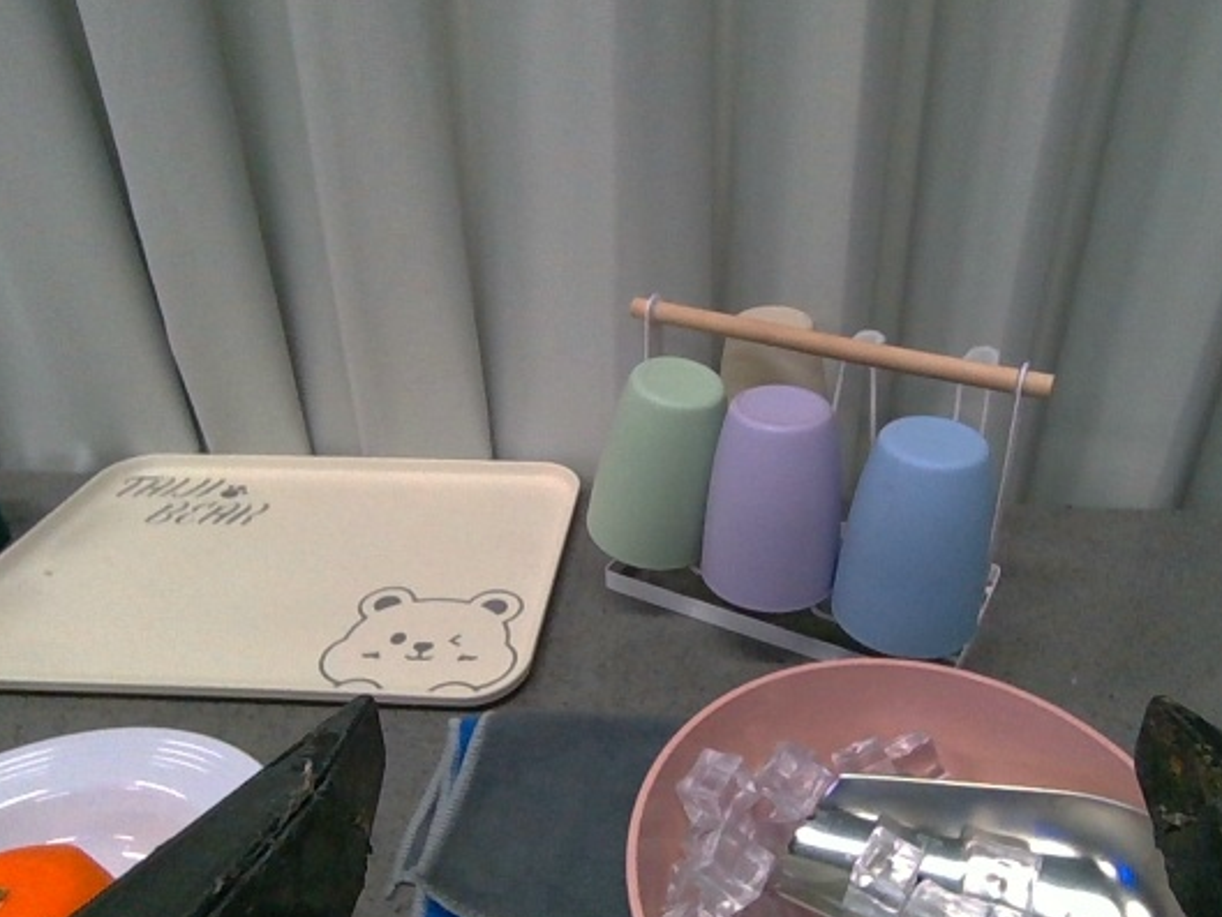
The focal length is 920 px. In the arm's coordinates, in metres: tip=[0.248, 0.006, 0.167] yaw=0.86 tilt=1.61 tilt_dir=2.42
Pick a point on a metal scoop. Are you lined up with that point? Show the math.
Metal scoop: pixel (1093, 844)
Going straight down, the gripper lands: below the image
Error right in the image ~ 0.133 m
Error up in the image ~ 0.143 m
Image right, in the arm's axes = (cos(yaw), sin(yaw)) = (cos(0.86), sin(0.86)) = (0.652, 0.758)
Image up, in the arm's axes = (-sin(yaw), cos(yaw)) = (-0.758, 0.652)
Move = error right * image right + error up * image up = 0.133 * (0.652, 0.758) + 0.143 * (-0.758, 0.652) = (-0.022, 0.194) m
Goal = tip + move = (0.248, 0.006) + (-0.022, 0.194) = (0.226, 0.200) m
Distance to move = sqrt((-0.022)**2 + 0.194**2) = 0.195 m
Lined up (within 0.02 m)? 0.195 >= 0.02, so no
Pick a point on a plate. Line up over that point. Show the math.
Plate: pixel (118, 791)
Going straight down, the gripper lands: below the image
Error right in the image ~ -0.272 m
Error up in the image ~ 0.242 m
Image right, in the arm's axes = (cos(yaw), sin(yaw)) = (cos(0.86), sin(0.86)) = (0.652, 0.758)
Image up, in the arm's axes = (-sin(yaw), cos(yaw)) = (-0.758, 0.652)
Move = error right * image right + error up * image up = -0.272 * (0.652, 0.758) + 0.242 * (-0.758, 0.652) = (-0.361, -0.048) m
Goal = tip + move = (0.248, 0.006) + (-0.361, -0.048) = (-0.113, -0.042) m
Distance to move = sqrt((-0.361)**2 + (-0.048)**2) = 0.364 m
Lined up before moving (within 0.02 m)? 0.364 >= 0.02, so no
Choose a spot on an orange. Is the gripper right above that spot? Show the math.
Orange: pixel (15, 895)
Going straight down, the gripper lands: below the image
Error right in the image ~ -0.258 m
Error up in the image ~ 0.159 m
Image right, in the arm's axes = (cos(yaw), sin(yaw)) = (cos(0.86), sin(0.86)) = (0.652, 0.758)
Image up, in the arm's axes = (-sin(yaw), cos(yaw)) = (-0.758, 0.652)
Move = error right * image right + error up * image up = -0.258 * (0.652, 0.758) + 0.159 * (-0.758, 0.652) = (-0.289, -0.092) m
Goal = tip + move = (0.248, 0.006) + (-0.289, -0.092) = (-0.041, -0.086) m
Distance to move = sqrt((-0.289)**2 + (-0.092)**2) = 0.303 m
Lined up (within 0.02 m)? 0.303 >= 0.02, so no
